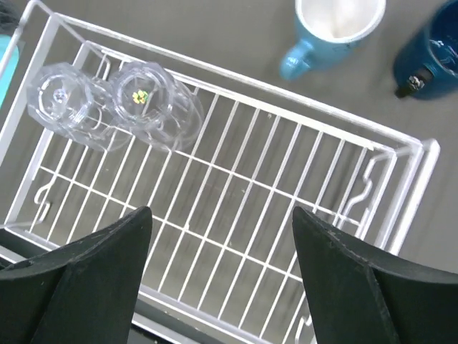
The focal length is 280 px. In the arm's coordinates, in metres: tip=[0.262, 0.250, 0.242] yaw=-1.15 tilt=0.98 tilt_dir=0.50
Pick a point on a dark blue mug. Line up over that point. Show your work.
Dark blue mug: at (425, 69)
Where the gripper would land: (242, 208)
Offset right in the picture ≈ 0.194 m
Offset up in the picture ≈ 0.144 m
Picture right, in the arm's axes = (cos(yaw), sin(yaw)) = (cos(-1.15), sin(-1.15)) = (0.408, -0.913)
Picture up, in the arm's axes = (-sin(yaw), cos(yaw)) = (0.913, 0.408)
Move = offset right * picture right + offset up * picture up = 0.194 * (0.408, -0.913) + 0.144 * (0.913, 0.408) = (0.211, -0.118) m
New position = tip + move = (0.262, 0.250) + (0.211, -0.118) = (0.473, 0.132) m
Length of the move = sqrt(0.211^2 + (-0.118)^2) = 0.242 m
Lined up before moving (within 0.02 m)? 0.242 >= 0.02, so no
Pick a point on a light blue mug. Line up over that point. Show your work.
Light blue mug: at (331, 26)
Where the gripper would land: (242, 208)
Offset right in the picture ≈ 0.115 m
Offset up in the picture ≈ 0.230 m
Picture right, in the arm's axes = (cos(yaw), sin(yaw)) = (cos(-1.15), sin(-1.15)) = (0.408, -0.913)
Picture up, in the arm's axes = (-sin(yaw), cos(yaw)) = (0.913, 0.408)
Move = offset right * picture right + offset up * picture up = 0.115 * (0.408, -0.913) + 0.230 * (0.913, 0.408) = (0.257, -0.011) m
New position = tip + move = (0.262, 0.250) + (0.257, -0.011) = (0.519, 0.239) m
Length of the move = sqrt(0.257^2 + (-0.011)^2) = 0.257 m
Lined up before moving (within 0.02 m)? 0.257 >= 0.02, so no
